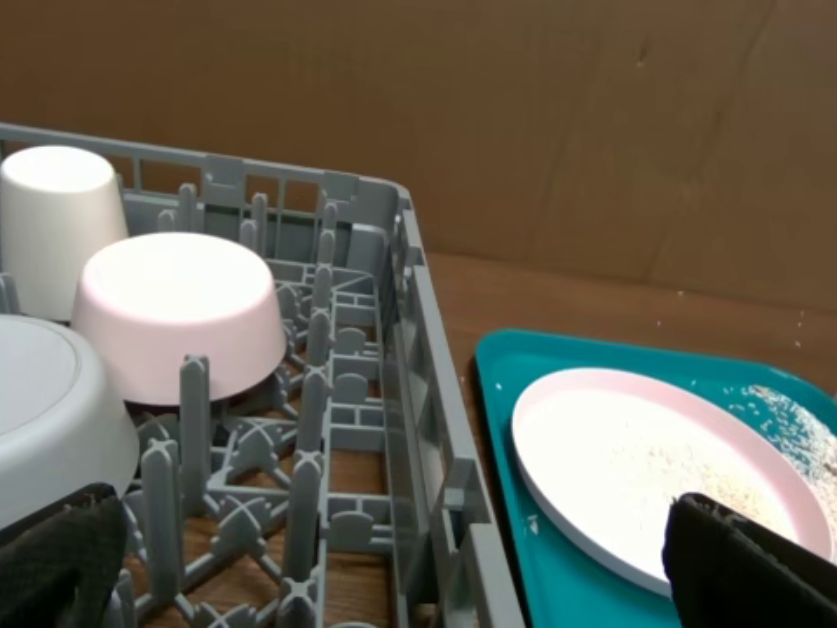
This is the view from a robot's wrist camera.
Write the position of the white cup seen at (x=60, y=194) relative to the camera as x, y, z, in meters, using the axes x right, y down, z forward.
-0.180, -0.064, 0.300
